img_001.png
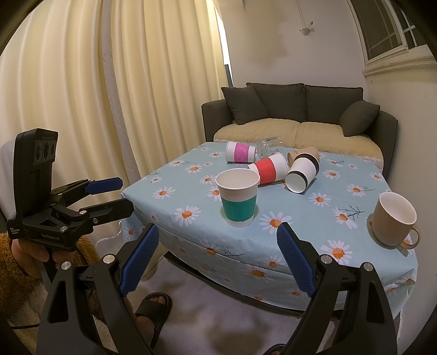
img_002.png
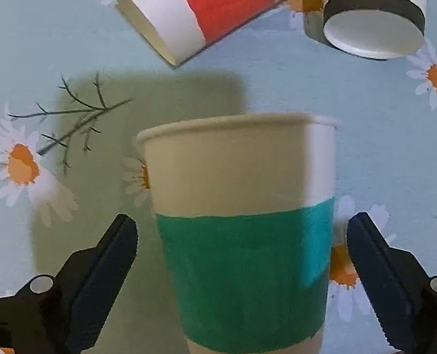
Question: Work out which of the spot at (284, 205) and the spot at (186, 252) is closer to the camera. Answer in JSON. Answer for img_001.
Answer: {"result": "spot at (284, 205)"}

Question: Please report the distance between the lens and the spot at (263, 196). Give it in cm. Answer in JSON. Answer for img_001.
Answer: {"result_cm": 37.7}

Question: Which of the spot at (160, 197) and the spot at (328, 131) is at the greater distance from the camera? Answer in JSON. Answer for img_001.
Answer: {"result": "spot at (328, 131)"}

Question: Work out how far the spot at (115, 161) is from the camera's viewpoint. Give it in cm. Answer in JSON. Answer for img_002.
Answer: {"result_cm": 15.6}

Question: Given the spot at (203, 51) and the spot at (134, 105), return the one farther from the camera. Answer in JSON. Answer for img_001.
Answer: {"result": "spot at (203, 51)"}

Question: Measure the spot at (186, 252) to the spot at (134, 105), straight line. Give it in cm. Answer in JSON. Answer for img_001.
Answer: {"result_cm": 92.3}

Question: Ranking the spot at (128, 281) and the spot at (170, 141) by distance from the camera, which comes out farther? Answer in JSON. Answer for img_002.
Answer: {"result": "spot at (128, 281)"}

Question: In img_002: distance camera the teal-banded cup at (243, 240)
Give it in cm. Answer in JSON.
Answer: {"result_cm": 9.1}

